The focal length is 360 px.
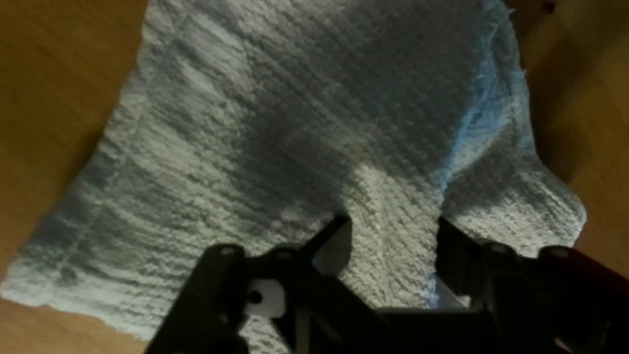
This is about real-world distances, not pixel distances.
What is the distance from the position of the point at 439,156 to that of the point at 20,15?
0.523 feet

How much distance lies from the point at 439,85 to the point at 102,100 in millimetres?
128

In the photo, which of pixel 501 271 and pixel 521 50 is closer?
pixel 501 271

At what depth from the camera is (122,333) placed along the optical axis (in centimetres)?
16.4

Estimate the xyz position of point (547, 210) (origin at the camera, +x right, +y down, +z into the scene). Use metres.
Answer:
(0.103, 0.014, 0.162)

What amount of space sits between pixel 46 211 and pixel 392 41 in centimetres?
15.2

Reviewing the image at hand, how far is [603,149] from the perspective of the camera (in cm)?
17.8

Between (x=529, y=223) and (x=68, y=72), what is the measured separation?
0.198 meters

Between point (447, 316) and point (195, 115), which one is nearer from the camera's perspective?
point (447, 316)

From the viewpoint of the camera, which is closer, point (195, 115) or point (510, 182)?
point (195, 115)

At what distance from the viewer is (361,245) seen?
0.521 feet

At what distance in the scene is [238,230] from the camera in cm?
15.0

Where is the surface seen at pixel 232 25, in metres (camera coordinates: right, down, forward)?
(-0.030, -0.054, 0.128)

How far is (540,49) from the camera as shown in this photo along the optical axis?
0.157 m

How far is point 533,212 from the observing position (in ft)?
0.530

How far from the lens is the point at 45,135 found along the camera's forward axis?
0.136 meters

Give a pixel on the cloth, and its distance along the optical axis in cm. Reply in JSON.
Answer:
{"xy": [207, 162], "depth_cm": 14.1}

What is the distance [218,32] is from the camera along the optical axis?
0.420 feet
